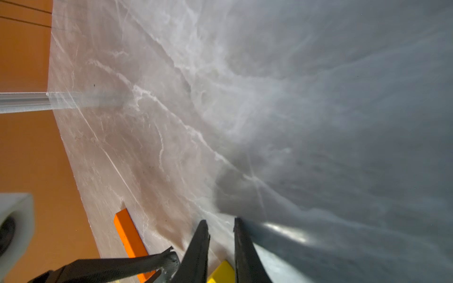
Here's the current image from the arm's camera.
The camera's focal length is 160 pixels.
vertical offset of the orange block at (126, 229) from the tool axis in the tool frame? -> You'd move 111mm down.
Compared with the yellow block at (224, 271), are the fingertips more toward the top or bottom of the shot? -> The fingertips are closer to the top edge than the yellow block at (224, 271).
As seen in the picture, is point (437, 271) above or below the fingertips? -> Point (437, 271) appears below the fingertips in the picture.
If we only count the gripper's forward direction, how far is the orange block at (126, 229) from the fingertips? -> The orange block at (126, 229) is 77mm ahead.
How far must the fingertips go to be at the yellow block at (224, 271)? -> I'd put it at 37mm.
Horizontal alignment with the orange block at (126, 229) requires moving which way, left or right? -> For the orange block at (126, 229), it's left.
